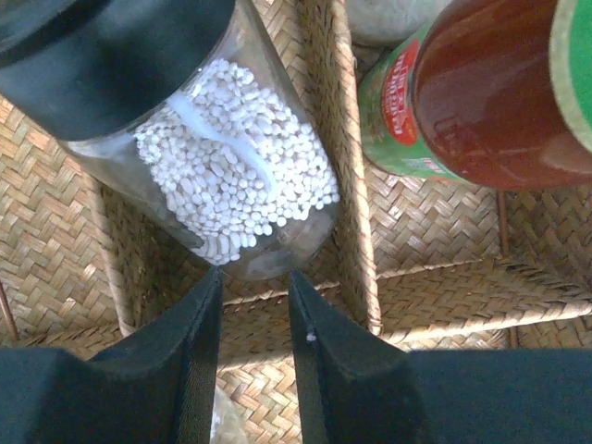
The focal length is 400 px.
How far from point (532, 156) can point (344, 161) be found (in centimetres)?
7.2

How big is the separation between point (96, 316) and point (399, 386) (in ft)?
0.611

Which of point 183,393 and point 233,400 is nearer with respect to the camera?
point 183,393

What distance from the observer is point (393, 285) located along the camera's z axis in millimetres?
189

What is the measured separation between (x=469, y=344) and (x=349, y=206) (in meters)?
0.117

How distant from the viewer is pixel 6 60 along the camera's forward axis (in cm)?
7.2

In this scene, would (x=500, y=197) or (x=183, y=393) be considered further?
(x=500, y=197)

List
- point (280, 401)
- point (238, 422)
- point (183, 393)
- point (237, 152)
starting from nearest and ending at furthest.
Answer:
point (183, 393) → point (237, 152) → point (238, 422) → point (280, 401)

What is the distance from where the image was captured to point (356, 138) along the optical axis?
128mm

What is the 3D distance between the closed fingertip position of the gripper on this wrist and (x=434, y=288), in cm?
8.2

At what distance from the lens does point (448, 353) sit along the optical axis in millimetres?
35

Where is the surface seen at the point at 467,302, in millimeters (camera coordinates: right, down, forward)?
(67, 32, 160)

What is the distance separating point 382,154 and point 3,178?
17.1 cm

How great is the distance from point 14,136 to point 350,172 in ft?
0.507

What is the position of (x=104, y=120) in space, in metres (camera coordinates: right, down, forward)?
(-0.041, -0.022, 0.082)

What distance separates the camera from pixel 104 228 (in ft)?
0.413

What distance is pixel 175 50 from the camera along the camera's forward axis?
7.8cm

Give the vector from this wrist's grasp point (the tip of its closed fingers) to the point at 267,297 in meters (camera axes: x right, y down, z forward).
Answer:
(0.001, 0.017, 0.046)

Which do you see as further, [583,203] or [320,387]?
[583,203]

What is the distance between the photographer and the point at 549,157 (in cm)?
7.6

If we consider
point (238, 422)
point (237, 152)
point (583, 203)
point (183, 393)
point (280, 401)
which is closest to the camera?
point (183, 393)

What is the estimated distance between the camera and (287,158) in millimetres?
124

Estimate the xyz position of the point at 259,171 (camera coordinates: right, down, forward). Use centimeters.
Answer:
(-1.1, -1.5, 11.8)

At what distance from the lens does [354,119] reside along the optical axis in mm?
127

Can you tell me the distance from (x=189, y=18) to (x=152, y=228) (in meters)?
0.121

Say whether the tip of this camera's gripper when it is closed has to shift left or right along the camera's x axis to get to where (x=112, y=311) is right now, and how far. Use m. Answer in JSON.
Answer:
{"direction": "left", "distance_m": 0.077}

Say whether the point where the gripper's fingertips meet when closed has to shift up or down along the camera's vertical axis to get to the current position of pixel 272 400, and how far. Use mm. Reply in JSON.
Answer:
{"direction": "down", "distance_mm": 73}
